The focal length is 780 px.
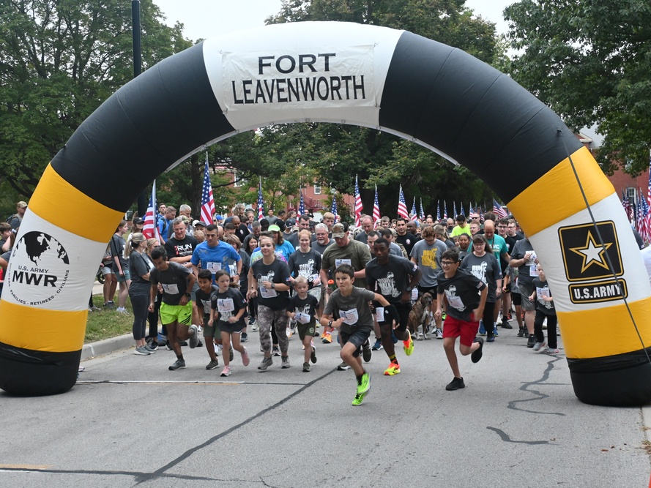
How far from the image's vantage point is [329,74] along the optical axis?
879cm

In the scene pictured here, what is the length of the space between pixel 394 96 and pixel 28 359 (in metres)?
5.19

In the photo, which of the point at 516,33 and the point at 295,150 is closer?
the point at 516,33

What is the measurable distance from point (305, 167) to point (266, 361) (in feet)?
97.3

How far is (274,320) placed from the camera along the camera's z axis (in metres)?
10.9

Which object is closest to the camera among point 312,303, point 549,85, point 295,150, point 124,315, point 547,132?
point 547,132

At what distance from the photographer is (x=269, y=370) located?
10.6 metres

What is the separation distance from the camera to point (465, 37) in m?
39.8

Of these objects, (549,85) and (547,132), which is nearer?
(547,132)

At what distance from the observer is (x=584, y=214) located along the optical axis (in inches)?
316

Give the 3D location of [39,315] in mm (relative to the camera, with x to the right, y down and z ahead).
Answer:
(-3348, 841, 9138)

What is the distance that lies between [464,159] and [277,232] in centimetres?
564

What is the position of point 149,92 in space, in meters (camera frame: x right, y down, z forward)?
(-2.00, -1.72, 8.84)

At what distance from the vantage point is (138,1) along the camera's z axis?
15.0 metres

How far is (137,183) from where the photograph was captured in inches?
363

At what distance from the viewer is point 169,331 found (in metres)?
11.0

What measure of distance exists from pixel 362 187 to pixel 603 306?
32291 millimetres

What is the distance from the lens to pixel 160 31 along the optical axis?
3388 cm

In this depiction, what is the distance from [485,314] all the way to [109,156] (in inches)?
264

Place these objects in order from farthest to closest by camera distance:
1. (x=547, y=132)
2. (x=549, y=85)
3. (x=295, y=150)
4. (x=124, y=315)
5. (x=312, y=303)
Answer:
(x=295, y=150) → (x=549, y=85) → (x=124, y=315) → (x=312, y=303) → (x=547, y=132)

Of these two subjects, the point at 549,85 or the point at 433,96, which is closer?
the point at 433,96

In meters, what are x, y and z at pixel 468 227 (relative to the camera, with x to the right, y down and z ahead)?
(3.03, -0.36, 16.62)

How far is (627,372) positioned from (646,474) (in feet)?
7.80
